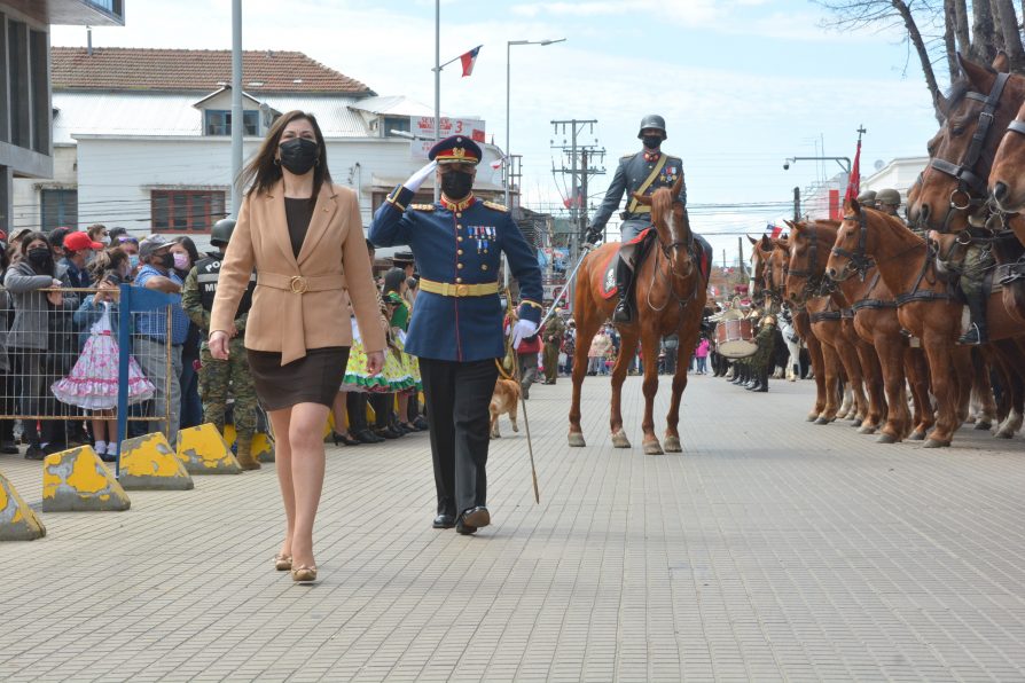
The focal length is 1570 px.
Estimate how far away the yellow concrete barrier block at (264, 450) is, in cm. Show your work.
Endpoints: (262, 432), (262, 464)
Actual size ≈ 29.7 cm
Size in pixels = 464 - 432 = 32 px
Depth = focal length × actual size / size in pixels = 1570 × 29.7 / 32 = 1457.2 cm
